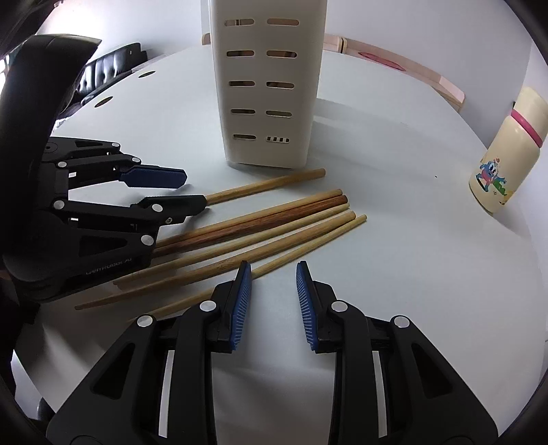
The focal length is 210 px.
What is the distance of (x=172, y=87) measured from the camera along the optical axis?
13.65 inches

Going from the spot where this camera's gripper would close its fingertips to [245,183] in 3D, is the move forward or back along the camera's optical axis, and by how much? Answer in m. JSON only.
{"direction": "forward", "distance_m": 0.053}

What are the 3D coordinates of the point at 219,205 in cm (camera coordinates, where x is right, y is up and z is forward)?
(-4.4, 0.9, 16.6)

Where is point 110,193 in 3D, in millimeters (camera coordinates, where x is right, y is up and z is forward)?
(-170, 23, 171)

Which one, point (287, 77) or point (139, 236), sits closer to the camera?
point (139, 236)

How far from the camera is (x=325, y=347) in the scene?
0.065m

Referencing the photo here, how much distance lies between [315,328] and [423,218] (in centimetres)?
17.0

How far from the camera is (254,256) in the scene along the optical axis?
0.139 metres

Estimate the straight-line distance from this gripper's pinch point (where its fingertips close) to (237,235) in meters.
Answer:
0.040

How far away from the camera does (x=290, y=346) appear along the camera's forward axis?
0.108m

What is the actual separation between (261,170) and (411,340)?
174mm

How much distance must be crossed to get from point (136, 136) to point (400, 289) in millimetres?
347

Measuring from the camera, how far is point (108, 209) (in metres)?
0.084

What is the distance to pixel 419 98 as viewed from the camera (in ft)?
1.382

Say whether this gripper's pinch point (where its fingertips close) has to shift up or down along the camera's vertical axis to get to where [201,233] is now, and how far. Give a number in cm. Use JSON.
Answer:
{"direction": "up", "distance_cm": 2.4}

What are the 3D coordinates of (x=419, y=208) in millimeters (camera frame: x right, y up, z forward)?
(150, 8, 177)

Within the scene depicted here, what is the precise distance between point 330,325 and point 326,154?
0.182 m

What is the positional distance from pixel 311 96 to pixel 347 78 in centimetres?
41.1

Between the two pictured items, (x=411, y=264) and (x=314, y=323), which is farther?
(x=411, y=264)

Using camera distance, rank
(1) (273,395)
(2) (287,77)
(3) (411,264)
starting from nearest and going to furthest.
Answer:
(1) (273,395), (2) (287,77), (3) (411,264)

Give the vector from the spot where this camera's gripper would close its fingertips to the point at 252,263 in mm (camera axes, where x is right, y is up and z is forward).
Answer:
(-15, 5, 9)

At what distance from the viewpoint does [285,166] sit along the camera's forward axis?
0.184 m

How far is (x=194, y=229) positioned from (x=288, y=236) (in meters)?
0.070

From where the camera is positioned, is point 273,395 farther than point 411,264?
No

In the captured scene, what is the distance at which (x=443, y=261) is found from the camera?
14.2cm

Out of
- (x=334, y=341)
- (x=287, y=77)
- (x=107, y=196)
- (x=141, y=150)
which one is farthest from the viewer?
(x=141, y=150)

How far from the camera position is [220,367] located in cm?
9.7
